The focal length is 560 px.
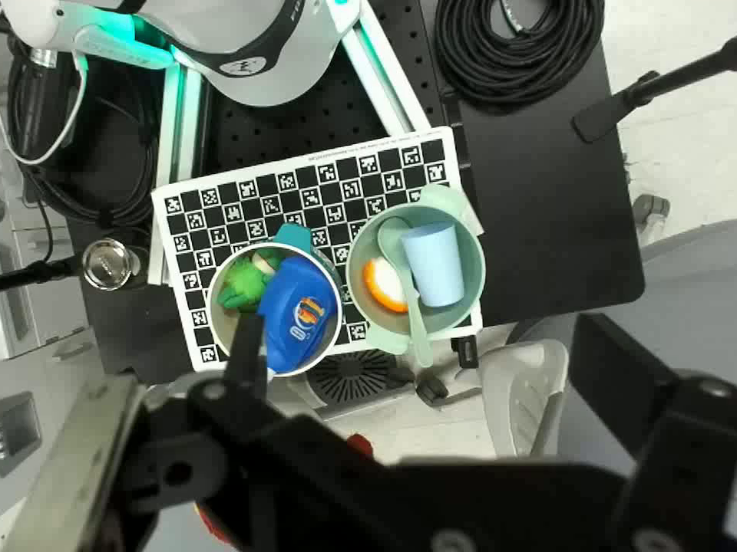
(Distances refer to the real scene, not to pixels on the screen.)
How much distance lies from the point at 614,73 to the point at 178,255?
1100 mm

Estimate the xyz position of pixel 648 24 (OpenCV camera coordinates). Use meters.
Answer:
(0.600, -0.544, 1.270)

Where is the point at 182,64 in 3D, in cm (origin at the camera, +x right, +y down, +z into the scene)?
(-19.6, -22.4, 57.8)

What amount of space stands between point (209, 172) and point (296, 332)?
234mm

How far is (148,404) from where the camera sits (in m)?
0.109

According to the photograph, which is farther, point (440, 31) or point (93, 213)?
point (93, 213)

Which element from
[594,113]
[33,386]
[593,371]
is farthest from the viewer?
[33,386]

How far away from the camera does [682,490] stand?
0.277 feet

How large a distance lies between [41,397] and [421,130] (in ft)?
3.352

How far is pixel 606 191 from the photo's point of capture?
0.575m

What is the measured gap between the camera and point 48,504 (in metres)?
0.077

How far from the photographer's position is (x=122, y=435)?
9.3cm

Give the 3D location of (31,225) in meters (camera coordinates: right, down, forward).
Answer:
(-0.736, -0.112, 1.173)

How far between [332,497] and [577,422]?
1.621 ft

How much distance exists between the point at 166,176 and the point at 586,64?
0.439 m

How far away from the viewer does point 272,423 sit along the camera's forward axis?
0.309 ft

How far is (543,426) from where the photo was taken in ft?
1.726

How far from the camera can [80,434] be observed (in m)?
0.092

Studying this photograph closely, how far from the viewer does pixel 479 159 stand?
0.583m

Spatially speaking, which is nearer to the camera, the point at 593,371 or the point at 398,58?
the point at 593,371

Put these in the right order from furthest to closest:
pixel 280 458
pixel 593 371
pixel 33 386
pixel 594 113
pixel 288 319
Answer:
pixel 33 386 → pixel 594 113 → pixel 288 319 → pixel 593 371 → pixel 280 458

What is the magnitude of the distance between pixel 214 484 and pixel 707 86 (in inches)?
57.60
